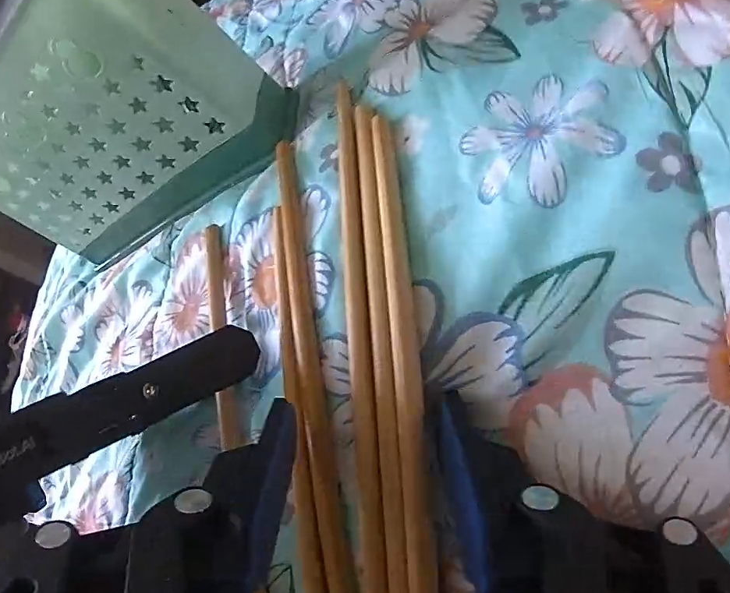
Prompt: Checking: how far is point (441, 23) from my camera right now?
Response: 16.7 centimetres.

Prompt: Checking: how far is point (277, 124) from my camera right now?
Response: 21.5 centimetres.

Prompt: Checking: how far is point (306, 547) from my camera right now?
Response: 12.1 centimetres.

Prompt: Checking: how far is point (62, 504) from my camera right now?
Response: 22.3 centimetres.

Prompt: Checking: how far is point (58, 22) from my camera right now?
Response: 13.9 centimetres.

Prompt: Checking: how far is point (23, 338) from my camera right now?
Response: 101.1 centimetres.

